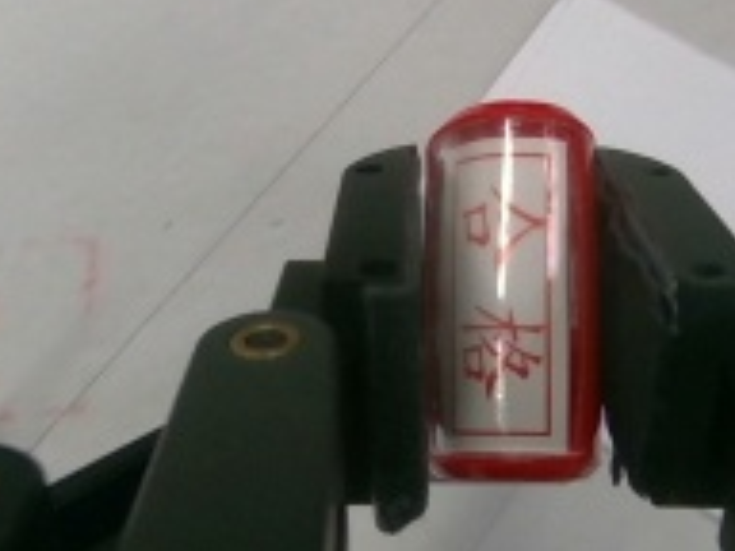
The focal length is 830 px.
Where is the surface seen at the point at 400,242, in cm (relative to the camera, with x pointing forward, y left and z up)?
(9.1, -0.4, 0.4)

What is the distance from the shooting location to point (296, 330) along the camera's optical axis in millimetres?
82

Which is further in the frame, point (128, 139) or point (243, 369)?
point (128, 139)

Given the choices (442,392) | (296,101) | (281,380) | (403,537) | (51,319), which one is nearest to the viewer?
(281,380)

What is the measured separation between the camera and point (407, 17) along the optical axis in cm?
23.2

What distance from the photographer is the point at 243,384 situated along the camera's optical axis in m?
0.075

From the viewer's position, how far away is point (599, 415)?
3.93 inches

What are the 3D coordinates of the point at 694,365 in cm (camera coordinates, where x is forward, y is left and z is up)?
(8.1, -3.3, -0.9)

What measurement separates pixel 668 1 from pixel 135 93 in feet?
0.491

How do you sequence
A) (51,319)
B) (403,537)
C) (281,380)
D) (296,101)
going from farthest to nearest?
(296,101), (51,319), (403,537), (281,380)

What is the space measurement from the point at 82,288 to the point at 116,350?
18mm

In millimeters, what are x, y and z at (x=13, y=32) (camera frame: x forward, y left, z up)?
(233, 94, 65)

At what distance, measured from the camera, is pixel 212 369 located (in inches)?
3.02

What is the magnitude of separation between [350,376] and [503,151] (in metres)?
0.036

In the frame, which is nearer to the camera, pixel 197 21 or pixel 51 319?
pixel 51 319

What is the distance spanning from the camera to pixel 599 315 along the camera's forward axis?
10.1 centimetres

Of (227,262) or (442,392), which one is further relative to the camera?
(227,262)

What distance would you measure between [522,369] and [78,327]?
0.438 feet

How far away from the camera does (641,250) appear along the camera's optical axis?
88mm

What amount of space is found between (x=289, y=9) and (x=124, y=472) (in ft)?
0.591

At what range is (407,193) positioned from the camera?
0.103 meters

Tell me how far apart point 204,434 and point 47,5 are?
202 millimetres

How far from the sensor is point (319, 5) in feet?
0.770
